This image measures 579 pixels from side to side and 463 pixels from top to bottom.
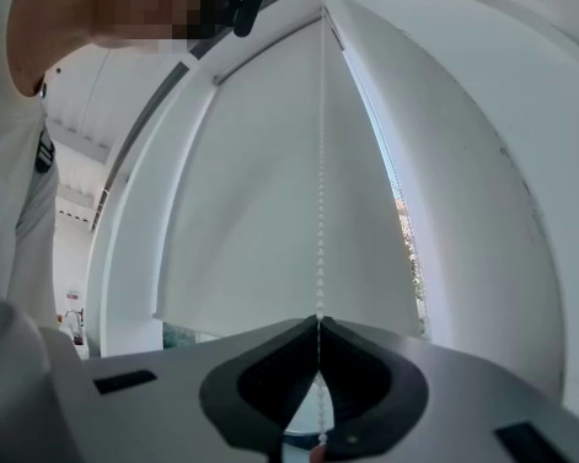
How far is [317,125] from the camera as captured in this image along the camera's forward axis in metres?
0.343

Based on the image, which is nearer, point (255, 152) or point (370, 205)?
point (370, 205)

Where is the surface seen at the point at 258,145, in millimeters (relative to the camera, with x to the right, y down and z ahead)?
(-80, -211, 436)

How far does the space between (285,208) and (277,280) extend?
123mm

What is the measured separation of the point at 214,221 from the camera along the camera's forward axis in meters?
0.441

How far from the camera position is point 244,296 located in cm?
32.3

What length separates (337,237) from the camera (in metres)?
0.255

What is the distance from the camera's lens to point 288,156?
0.362 m

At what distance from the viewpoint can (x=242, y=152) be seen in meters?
0.467

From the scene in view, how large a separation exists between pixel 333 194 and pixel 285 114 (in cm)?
28.7

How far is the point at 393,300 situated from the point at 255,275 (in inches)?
8.80

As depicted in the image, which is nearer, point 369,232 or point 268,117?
point 369,232

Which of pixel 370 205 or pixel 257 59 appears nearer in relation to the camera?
pixel 370 205

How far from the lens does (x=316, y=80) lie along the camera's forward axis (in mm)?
405

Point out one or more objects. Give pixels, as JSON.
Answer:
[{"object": "bead chain", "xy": [321, 216]}]

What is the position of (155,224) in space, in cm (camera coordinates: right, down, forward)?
(-48.2, -2.3, 61.3)

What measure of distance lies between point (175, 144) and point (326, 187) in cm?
77.0

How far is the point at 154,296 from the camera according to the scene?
1.787ft
